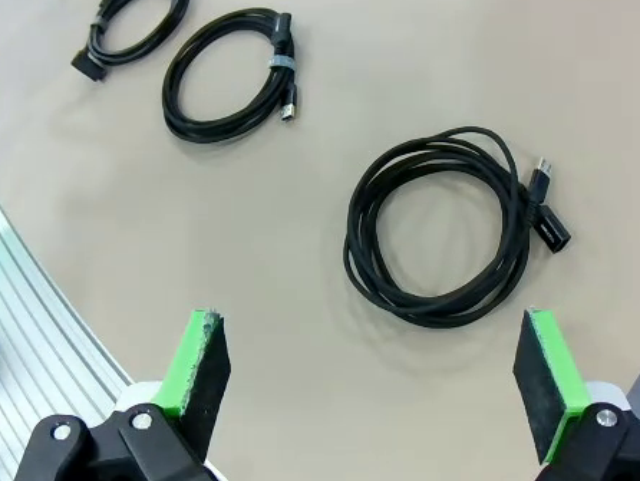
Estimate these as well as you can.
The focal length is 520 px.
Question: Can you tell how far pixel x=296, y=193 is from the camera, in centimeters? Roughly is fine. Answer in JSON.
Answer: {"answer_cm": 42}

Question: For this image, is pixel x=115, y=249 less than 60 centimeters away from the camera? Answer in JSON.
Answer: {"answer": true}

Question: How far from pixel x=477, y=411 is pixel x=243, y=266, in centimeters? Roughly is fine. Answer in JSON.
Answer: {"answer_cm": 21}

